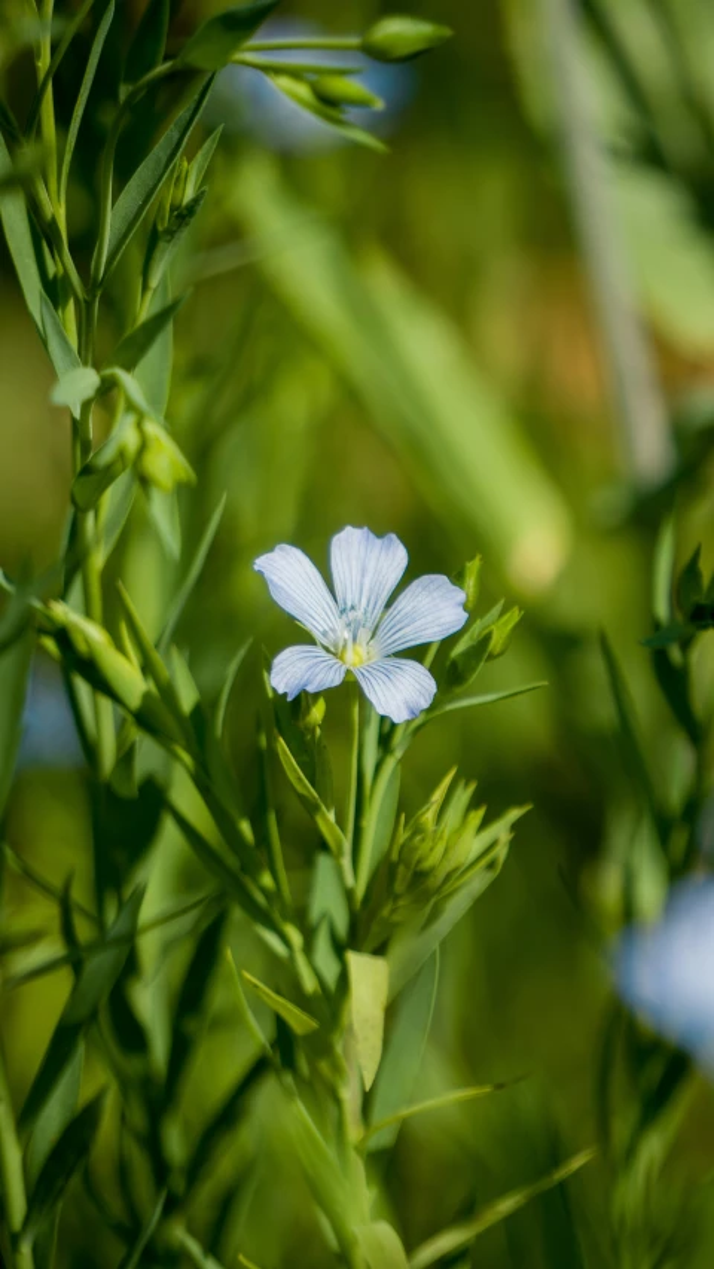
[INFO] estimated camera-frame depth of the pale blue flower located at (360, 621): 18 cm
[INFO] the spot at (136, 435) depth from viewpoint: 17 cm
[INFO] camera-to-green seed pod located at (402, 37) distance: 19 cm
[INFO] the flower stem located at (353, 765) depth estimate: 17 cm
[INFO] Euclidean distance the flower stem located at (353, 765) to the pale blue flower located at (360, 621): 2 cm
